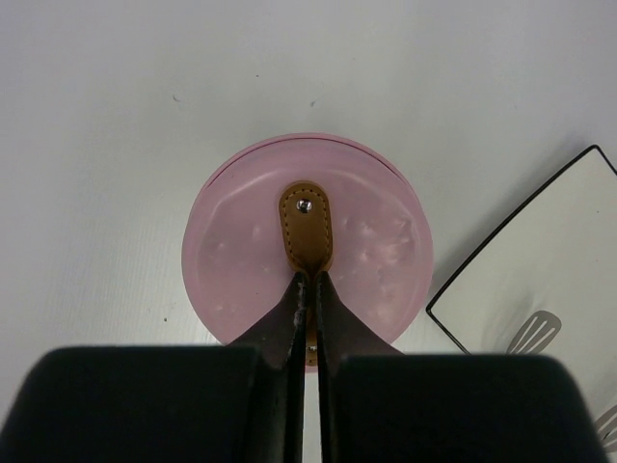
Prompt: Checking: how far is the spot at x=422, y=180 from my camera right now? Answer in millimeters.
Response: Estimated at 360 mm.

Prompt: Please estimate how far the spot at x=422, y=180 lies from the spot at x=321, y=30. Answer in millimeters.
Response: 171 mm

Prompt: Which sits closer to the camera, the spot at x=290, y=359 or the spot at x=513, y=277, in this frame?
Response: The spot at x=290, y=359 is the nearer one.

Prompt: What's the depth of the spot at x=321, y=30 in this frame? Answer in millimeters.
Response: The camera is 354 mm from the spot at x=321, y=30.

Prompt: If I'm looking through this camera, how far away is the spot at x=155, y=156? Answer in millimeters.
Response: I'd say 358 mm.

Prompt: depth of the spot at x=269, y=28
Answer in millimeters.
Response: The spot at x=269, y=28 sits about 354 mm away.

